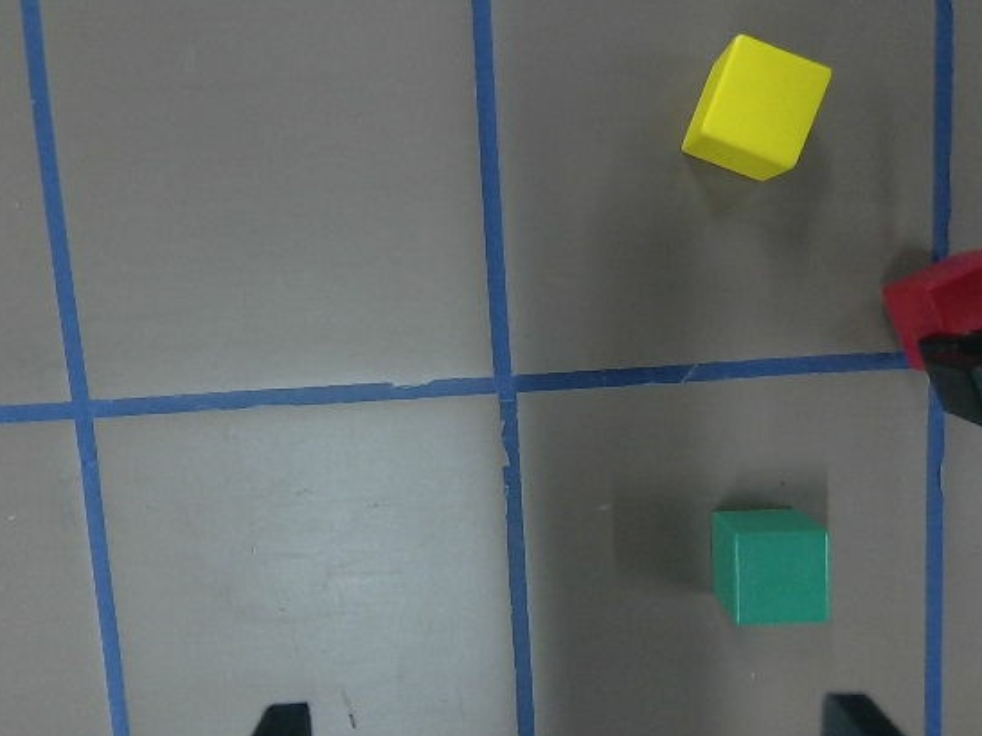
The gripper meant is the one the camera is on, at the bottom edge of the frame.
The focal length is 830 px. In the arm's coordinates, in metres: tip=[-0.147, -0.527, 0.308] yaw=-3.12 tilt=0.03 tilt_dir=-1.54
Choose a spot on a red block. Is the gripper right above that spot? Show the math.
Red block: at (968, 292)
Going straight down, the gripper lands at: (522, 469)
Offset right in the picture ≈ 0.219 m
Offset up in the picture ≈ 0.091 m
Picture right, in the arm's axes = (cos(yaw), sin(yaw)) = (cos(-3.12), sin(-3.12)) = (-1.000, -0.022)
Picture up, in the arm's axes = (-sin(yaw), cos(yaw)) = (0.022, -1.000)
Move = offset right * picture right + offset up * picture up = 0.219 * (-1.000, -0.022) + 0.091 * (0.022, -1.000) = (-0.217, -0.096) m
Target = tip + move = (-0.147, -0.527) + (-0.217, -0.096) = (-0.364, -0.623) m
Length of the move = sqrt((-0.217)^2 + (-0.096)^2) = 0.237 m
Lined up (within 0.02 m)? 0.237 >= 0.02, so no
